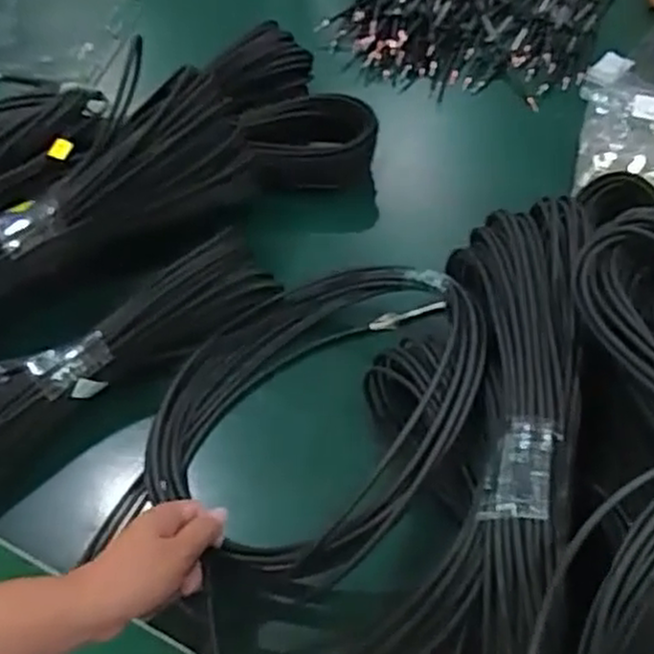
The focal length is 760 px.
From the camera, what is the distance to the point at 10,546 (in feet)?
2.38

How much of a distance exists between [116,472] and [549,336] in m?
0.43

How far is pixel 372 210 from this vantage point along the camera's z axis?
939 millimetres

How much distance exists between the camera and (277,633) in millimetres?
642

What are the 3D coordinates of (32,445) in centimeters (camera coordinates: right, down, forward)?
(-26.3, 10.8, 74.0)

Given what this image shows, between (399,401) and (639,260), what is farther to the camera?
(399,401)

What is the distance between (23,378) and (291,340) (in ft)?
0.83

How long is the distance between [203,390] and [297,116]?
14.22 inches

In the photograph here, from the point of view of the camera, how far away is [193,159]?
834 mm

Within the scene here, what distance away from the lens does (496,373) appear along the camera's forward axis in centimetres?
61.5

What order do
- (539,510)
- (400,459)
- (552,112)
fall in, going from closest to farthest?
(539,510)
(400,459)
(552,112)

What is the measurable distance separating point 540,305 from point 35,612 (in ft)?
1.41

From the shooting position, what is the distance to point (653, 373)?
0.48 meters

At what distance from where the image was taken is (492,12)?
1.15 metres

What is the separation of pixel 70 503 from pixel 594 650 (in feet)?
1.65

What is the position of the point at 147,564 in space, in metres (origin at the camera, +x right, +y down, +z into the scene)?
(-0.124, 0.171, 0.572)

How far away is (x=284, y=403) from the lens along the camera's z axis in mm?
778

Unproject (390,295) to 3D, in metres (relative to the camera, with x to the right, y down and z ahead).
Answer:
(0.072, -0.034, 0.801)

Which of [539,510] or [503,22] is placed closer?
[539,510]

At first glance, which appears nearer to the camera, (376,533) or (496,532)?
(496,532)

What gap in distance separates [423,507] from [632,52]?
0.78m

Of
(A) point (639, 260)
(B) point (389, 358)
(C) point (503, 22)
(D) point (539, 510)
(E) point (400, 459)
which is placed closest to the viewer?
(D) point (539, 510)

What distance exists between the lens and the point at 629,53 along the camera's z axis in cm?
105.2
